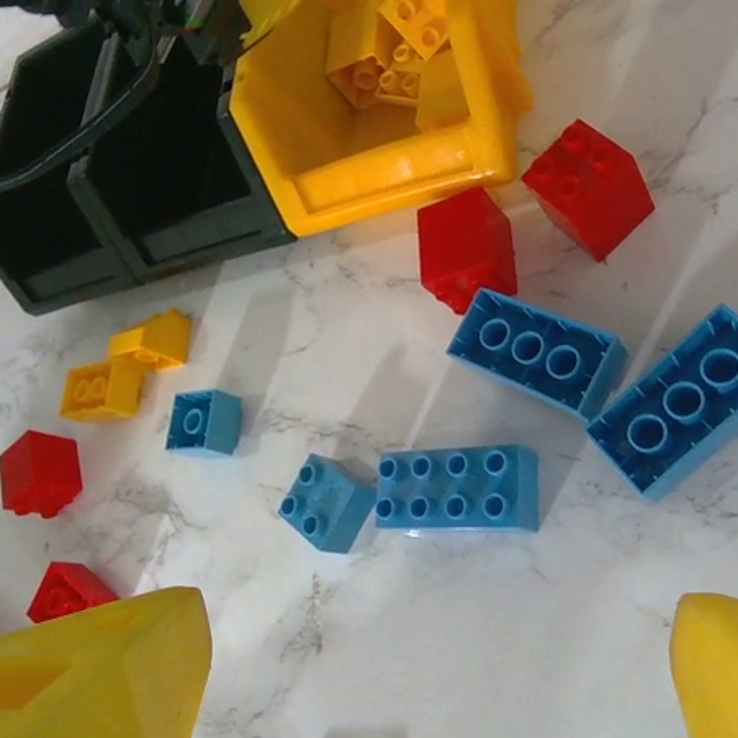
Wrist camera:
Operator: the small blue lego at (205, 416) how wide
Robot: approx. 38 millimeters
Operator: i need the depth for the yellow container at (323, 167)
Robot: approx. 303 millimeters
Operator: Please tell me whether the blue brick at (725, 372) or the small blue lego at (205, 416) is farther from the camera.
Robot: the small blue lego
